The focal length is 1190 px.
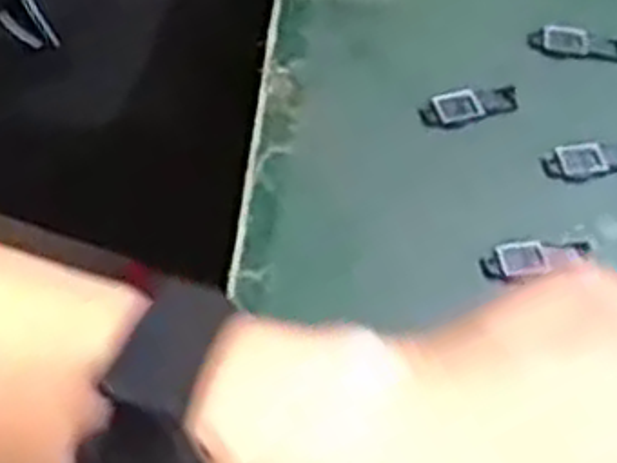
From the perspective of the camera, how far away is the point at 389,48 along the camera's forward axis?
495mm

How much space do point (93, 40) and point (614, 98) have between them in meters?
0.29

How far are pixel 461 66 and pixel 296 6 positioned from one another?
73 mm

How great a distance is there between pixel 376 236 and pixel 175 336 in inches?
6.21

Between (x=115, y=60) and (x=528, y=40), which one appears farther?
(x=115, y=60)

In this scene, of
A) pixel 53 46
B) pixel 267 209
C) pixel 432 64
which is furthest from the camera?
pixel 53 46

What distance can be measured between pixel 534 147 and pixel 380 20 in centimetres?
8.6

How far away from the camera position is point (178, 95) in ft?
2.13

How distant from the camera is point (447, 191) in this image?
18.08 inches

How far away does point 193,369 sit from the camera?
0.29m

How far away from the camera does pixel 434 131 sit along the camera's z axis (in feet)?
1.56

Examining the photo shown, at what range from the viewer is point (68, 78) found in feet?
2.15

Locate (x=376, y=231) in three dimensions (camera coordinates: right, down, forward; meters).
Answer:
(0.025, 0.000, 0.446)

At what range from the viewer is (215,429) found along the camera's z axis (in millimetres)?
288

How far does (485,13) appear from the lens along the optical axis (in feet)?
1.67

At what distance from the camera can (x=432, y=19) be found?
50.5 centimetres

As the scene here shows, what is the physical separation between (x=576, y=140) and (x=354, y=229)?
10.0 cm

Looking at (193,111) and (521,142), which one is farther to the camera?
(193,111)

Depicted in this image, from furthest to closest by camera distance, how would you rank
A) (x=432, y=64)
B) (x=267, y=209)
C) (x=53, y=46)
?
(x=53, y=46)
(x=432, y=64)
(x=267, y=209)

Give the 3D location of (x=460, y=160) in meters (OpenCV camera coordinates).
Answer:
(0.059, -0.027, 0.468)

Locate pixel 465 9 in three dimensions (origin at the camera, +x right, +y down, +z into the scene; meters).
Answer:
(0.066, -0.094, 0.510)

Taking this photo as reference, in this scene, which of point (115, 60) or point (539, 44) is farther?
point (115, 60)

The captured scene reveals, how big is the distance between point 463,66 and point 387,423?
229mm
